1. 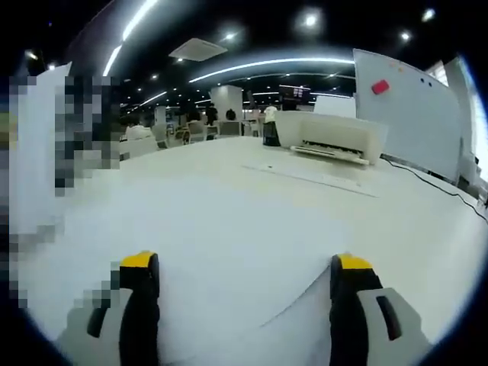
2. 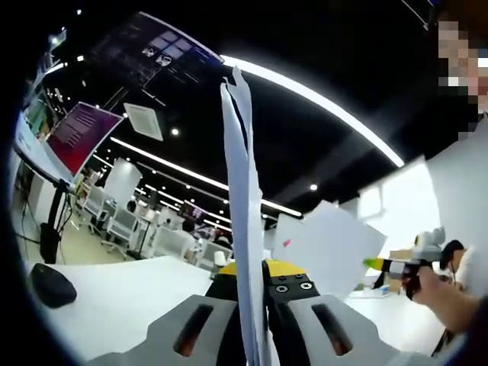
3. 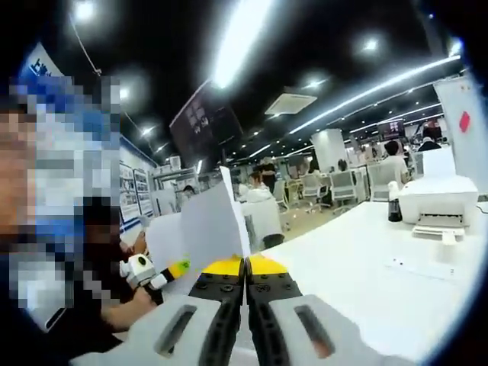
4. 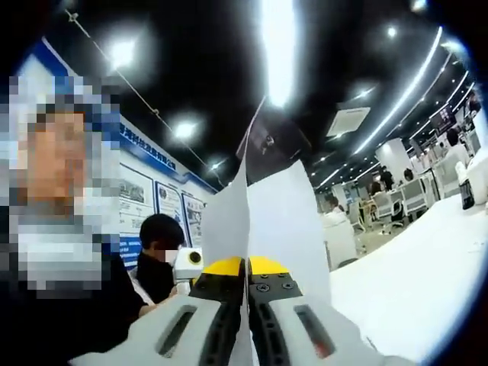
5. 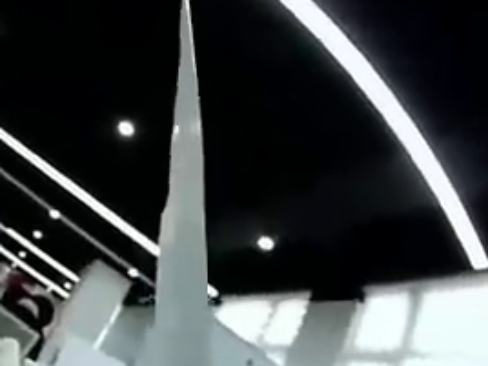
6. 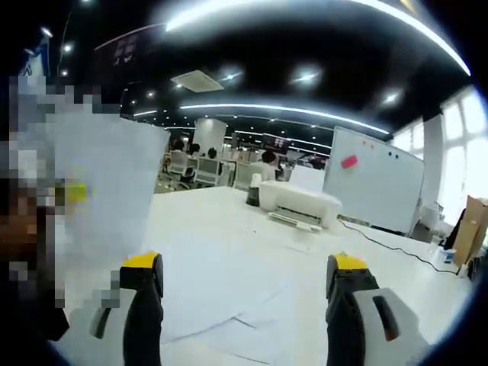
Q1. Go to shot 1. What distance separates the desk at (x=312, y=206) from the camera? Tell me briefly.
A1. Roughly 0.2 m.

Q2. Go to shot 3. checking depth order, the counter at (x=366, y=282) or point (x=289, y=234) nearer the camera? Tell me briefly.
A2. That's the counter at (x=366, y=282).

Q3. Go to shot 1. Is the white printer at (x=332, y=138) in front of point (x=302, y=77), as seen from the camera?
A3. Yes.

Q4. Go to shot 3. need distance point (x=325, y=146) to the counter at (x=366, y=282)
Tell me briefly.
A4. Best guess: 6.1 m.

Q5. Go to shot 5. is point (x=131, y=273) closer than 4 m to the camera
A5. No.

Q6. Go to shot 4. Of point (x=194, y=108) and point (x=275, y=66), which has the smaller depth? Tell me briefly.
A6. point (x=275, y=66)

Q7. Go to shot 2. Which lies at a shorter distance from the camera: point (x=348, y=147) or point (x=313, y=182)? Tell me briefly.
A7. Point (x=348, y=147) is closest.

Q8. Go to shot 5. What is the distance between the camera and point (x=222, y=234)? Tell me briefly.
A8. Depth: 4.0 m.

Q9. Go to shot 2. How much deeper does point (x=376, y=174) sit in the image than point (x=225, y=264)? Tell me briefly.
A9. 1.9 m more distance.

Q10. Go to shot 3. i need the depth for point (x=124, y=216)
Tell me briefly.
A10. About 2.1 m.

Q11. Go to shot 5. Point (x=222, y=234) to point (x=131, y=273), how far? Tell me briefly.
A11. I get 1.9 m.

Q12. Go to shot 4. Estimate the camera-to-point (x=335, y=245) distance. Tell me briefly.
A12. 1.6 m.

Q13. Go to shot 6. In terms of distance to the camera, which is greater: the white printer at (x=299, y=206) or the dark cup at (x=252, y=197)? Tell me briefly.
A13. The dark cup is further.

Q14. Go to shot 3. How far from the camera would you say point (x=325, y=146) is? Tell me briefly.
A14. 5.5 m, roughly.

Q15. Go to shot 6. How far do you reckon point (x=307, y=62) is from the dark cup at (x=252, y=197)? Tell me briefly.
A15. 2.6 m or so.

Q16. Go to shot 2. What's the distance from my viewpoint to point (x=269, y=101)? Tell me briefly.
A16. It's roughly 2.1 m from the lens.

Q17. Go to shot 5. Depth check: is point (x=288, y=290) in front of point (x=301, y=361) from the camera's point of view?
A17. No.

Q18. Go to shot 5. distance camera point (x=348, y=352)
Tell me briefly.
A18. Roughly 3.0 m from the viewpoint.

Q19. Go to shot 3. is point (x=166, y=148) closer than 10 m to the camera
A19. Yes.

